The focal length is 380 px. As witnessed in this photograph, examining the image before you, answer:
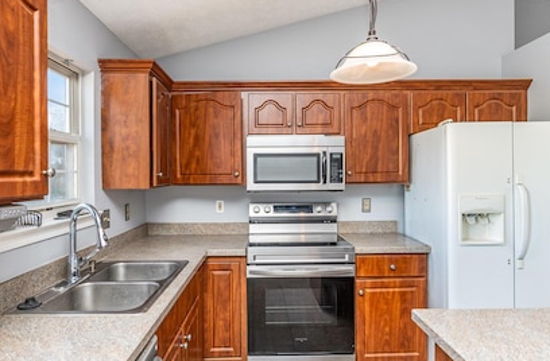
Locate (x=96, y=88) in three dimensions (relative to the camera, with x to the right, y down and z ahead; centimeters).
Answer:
(-104, -53, 221)

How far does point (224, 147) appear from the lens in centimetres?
280

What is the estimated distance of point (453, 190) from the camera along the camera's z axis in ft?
7.63

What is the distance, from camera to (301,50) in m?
3.20

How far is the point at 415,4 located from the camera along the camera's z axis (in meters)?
3.28

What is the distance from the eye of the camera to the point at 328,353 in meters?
2.53

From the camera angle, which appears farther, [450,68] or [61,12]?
[450,68]

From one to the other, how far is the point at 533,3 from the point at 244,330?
13.2 ft

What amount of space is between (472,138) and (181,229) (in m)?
2.20

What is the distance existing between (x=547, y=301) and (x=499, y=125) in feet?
3.62

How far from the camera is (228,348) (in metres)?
2.54

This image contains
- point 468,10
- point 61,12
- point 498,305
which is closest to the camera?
point 61,12

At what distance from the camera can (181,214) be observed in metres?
3.14

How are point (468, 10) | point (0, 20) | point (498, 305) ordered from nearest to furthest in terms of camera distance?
point (0, 20), point (498, 305), point (468, 10)

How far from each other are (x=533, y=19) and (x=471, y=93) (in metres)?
1.70

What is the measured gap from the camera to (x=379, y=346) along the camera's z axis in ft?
8.44

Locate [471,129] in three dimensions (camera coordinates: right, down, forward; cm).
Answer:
(117, -30, 231)

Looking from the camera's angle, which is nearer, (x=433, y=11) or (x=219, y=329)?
(x=219, y=329)

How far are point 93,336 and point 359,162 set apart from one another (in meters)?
2.12

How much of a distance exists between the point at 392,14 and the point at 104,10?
7.54 feet

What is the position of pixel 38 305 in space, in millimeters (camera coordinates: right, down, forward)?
(-917, 483, 1473)

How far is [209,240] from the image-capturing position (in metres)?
2.88

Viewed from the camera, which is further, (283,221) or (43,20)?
(283,221)
